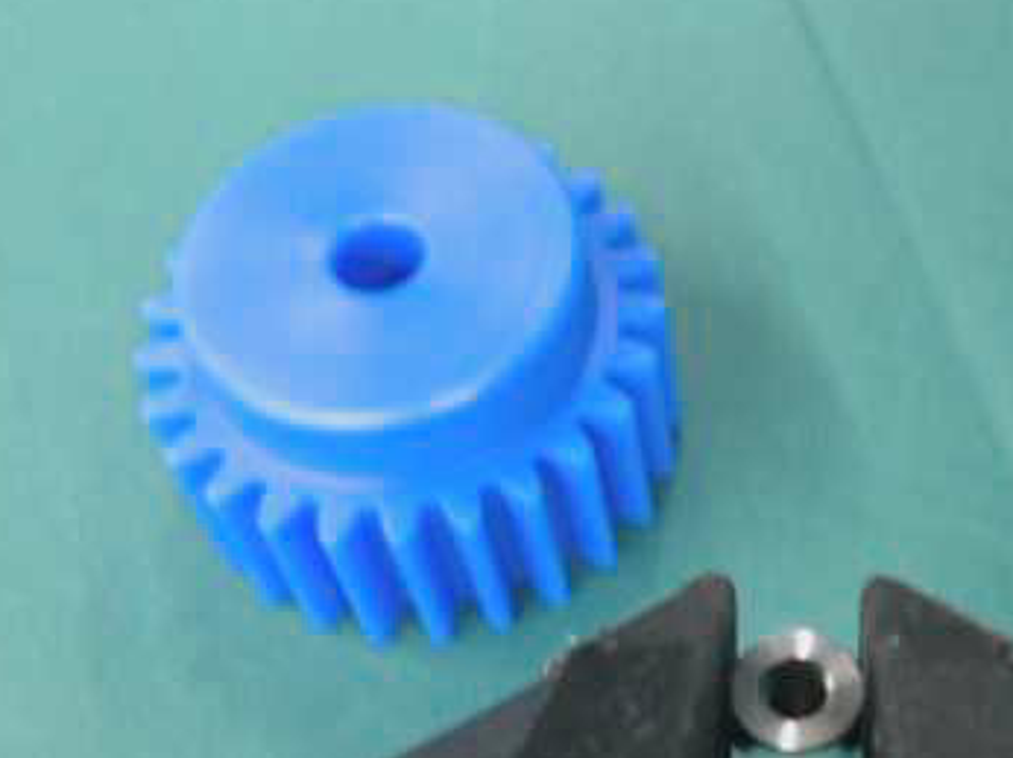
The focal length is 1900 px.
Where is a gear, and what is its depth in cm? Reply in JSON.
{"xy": [411, 408], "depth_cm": 25.9}
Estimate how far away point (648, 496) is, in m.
0.294
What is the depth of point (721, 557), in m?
0.296
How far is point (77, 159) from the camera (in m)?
0.346
